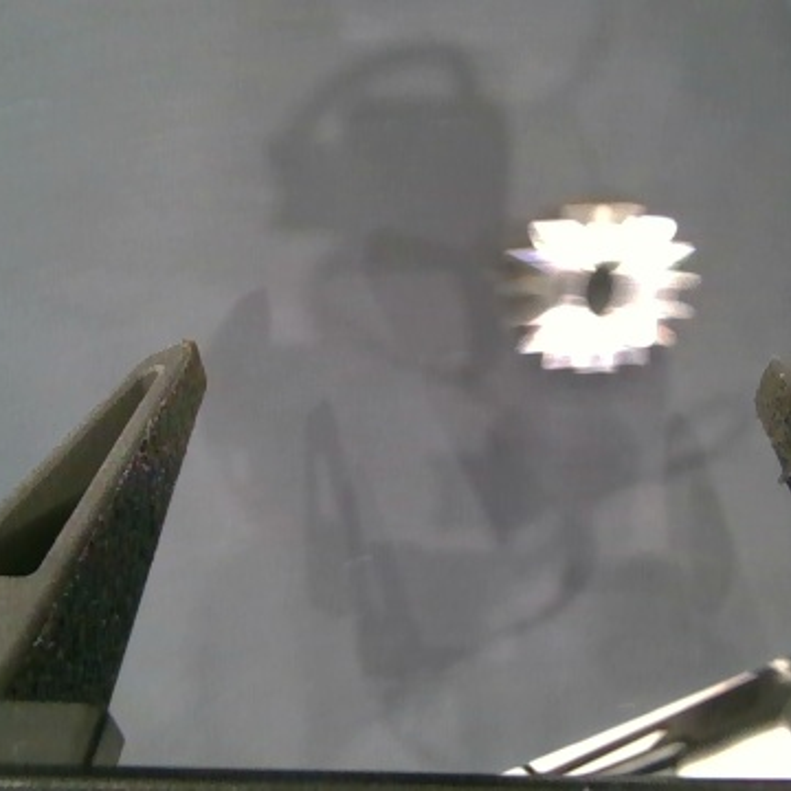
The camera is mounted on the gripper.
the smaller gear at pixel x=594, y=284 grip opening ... 5.1 cm
